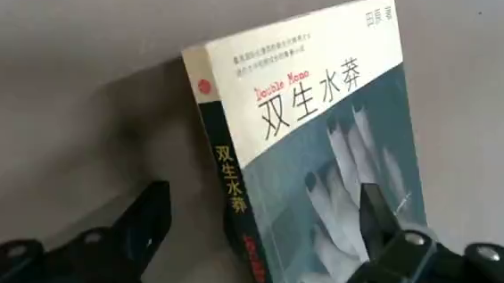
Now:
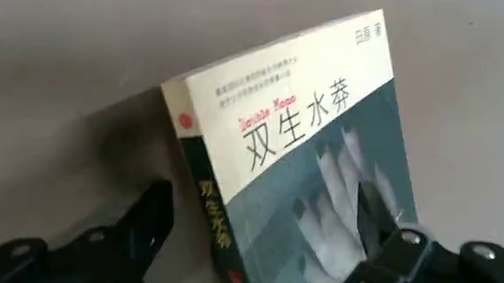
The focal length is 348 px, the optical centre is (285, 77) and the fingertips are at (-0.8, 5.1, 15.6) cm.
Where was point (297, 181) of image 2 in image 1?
[309, 154]
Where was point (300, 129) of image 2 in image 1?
[312, 104]
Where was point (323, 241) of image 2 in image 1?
[333, 215]
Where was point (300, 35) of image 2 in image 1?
[313, 13]
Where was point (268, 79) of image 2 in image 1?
[282, 52]
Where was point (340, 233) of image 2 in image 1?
[349, 209]
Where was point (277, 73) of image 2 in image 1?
[292, 48]
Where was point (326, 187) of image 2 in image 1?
[337, 162]
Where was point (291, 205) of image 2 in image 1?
[303, 177]
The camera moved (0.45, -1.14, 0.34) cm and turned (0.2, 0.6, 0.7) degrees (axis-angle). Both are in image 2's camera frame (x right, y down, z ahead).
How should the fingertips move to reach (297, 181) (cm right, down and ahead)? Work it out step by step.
Match in image 1: (309, 154)
Lens distortion: small
Without the rotation = (309, 154) rotated by (-0.2, -0.6, -0.7) degrees = (306, 155)
Disparity in y = 155 - 181 = -26 px
Pixels from centre = 155 - 77 = 78 px
Depth = (focal length · move down - pixels from centre · move ahead) / disparity = (348 · (-1.14) - 78 · 0.34) / (-26) = (-396.72 - 26.52) / (-26) = -423.24 / (-26) = 16.3 cm
Right of the camera = (x - centre x) · depth / focal length = (297 - 285) · 16.3 / 348 = 0.6 cm
Down from the camera = (y - centre y) · depth / focal length = (181 - 77) · 16.3 / 348 = 4.9 cm
From the fingertips = (right, down, depth) - fingertips = (0.6, 4.9, 16.3) - (-0.8, 5.1, 15.6) = (1.4, -0.2, 0.7) cm
Would closing now pinch that exact spot? maybe
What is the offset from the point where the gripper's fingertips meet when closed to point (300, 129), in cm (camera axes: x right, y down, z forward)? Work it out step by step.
Match in image 1: (312, 104)
Lens distortion: small
Without the rotation = (312, 104) rotated by (-0.2, -0.6, -0.7) degrees = (309, 105)
Disparity in y = 105 - 129 = -24 px
Pixels from centre = 105 - 77 = 28 px
Depth = (focal length · move down - pixels from centre · move ahead) / disparity = (348 · (-1.14) - 28 · 0.34) / (-24) = (-396.72 - 9.52) / (-24) = -406.24 / (-24) = 16.9 cm
Right of the camera = (x - centre x) · depth / focal length = (300 - 285) · 16.9 / 348 = 0.7 cm
Down from the camera = (y - centre y) · depth / focal length = (129 - 77) · 16.9 / 348 = 2.5 cm
From the fingertips = (right, down, depth) - fingertips = (0.7, 2.5, 16.9) - (-0.8, 5.1, 15.6) = (1.5, -2.6, 1.3) cm
Would closing now pinch that exact spot? no
